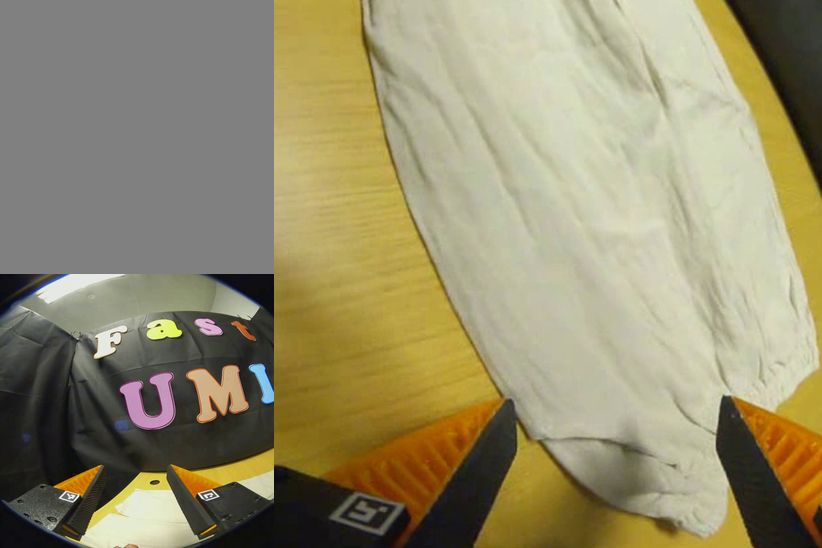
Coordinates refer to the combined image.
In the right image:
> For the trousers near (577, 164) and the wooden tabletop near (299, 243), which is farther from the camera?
The trousers
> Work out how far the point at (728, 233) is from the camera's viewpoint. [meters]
0.319 m
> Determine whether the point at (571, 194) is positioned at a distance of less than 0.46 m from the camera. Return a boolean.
True
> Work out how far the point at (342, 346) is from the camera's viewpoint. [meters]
0.143 m
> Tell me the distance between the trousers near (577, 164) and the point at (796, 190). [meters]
0.446 m
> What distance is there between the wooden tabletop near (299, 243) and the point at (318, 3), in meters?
0.138 m
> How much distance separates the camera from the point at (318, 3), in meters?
0.149 m
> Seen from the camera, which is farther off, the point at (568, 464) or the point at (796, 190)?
The point at (796, 190)
